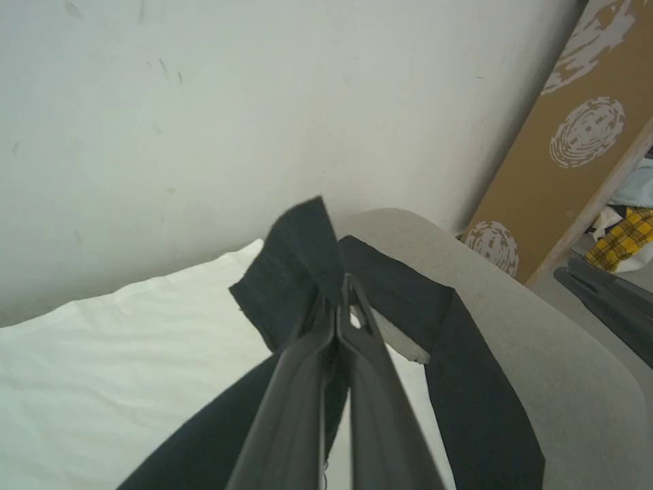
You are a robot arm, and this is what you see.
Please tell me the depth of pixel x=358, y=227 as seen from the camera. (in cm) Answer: about 58.2 centimetres
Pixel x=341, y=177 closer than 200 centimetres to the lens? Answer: yes
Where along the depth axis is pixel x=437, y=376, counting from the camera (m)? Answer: about 0.355 metres
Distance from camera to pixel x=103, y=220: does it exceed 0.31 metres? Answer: yes
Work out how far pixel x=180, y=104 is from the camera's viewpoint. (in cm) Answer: about 43.1 centimetres
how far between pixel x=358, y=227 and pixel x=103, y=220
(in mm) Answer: about 378 millimetres
